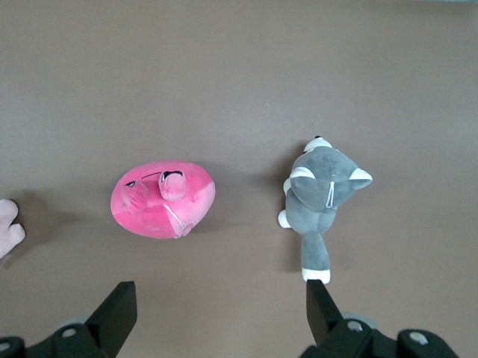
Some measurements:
Operator: Which way is the pink toy at <161, 198> from the fingertips, left or right, and how far in millimeters? Count left as positive.
Robot: 113
Operator: how far till the fingertips are even with the pink toy at <161, 198>
Use millimeters.
Robot: 303
